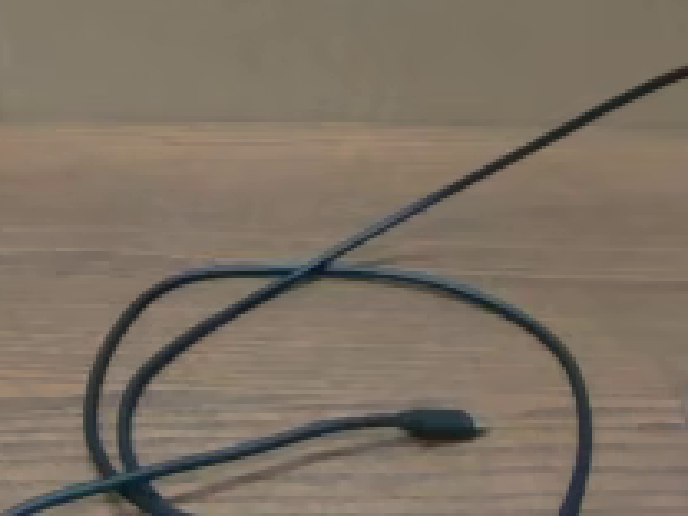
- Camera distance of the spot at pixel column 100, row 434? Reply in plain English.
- The z-distance from the camera to the spot at pixel column 100, row 434 is 38.7 centimetres.
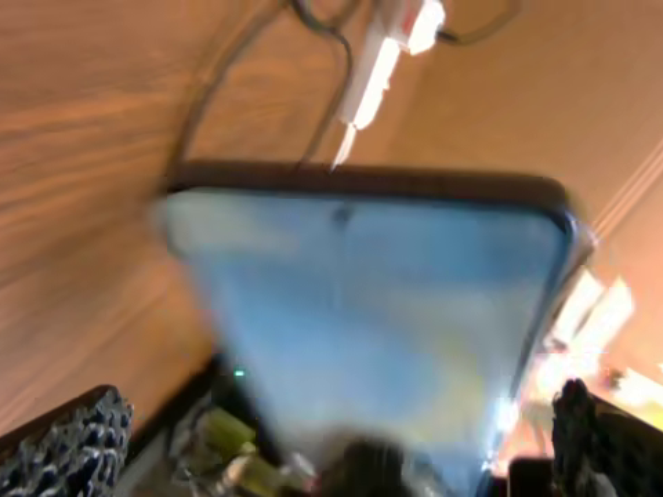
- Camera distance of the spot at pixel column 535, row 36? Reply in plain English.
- The z-distance from the camera to the spot at pixel column 535, row 36 is 73.7 centimetres.
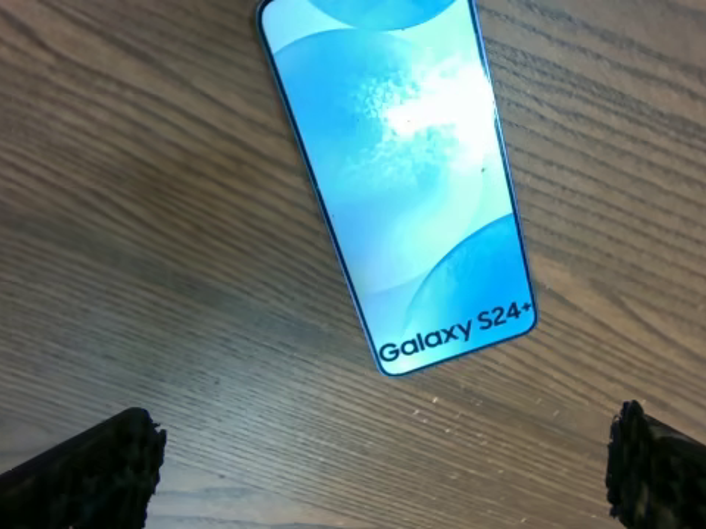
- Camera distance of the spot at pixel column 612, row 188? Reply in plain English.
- The z-distance from the camera to the spot at pixel column 612, row 188 is 20.1 centimetres.
